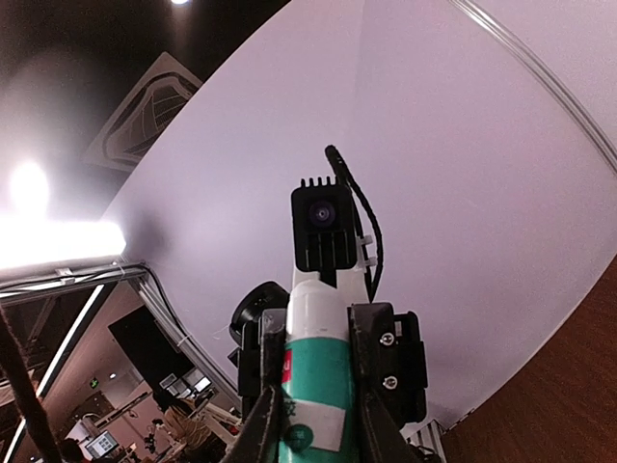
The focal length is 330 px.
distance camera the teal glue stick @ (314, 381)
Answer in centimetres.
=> 8.4 centimetres
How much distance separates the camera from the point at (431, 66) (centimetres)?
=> 62.3 centimetres
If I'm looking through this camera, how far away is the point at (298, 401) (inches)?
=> 3.2 inches
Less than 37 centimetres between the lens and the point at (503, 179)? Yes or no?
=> no
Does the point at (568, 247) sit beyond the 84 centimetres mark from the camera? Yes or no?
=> no
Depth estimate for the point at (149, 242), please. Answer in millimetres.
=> 715 millimetres
